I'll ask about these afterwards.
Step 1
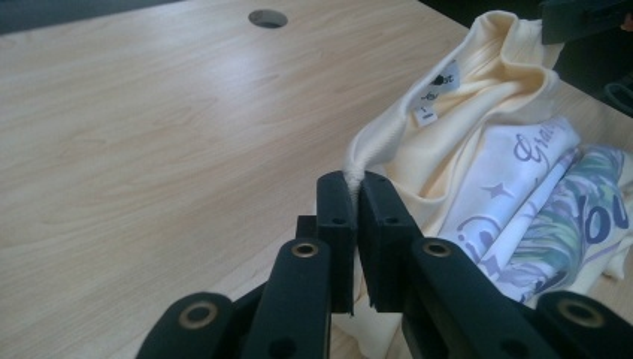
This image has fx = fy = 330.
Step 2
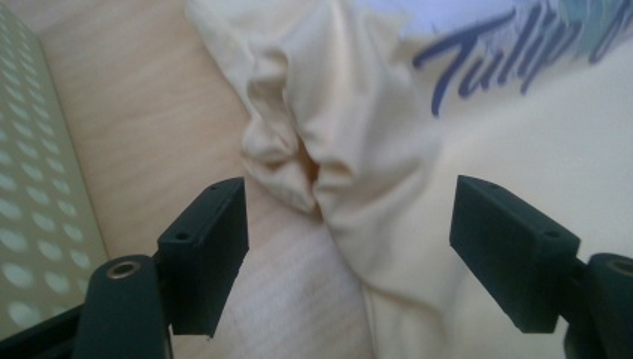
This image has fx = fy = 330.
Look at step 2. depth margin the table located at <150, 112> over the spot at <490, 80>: 4.3 cm
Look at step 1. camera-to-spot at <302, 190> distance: 25.4 cm
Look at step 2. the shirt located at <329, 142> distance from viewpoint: 14.7 cm
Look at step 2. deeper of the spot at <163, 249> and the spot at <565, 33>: The spot at <565, 33>
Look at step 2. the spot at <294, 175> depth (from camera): 16.1 cm
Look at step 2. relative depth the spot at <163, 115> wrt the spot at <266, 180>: 3.6 cm
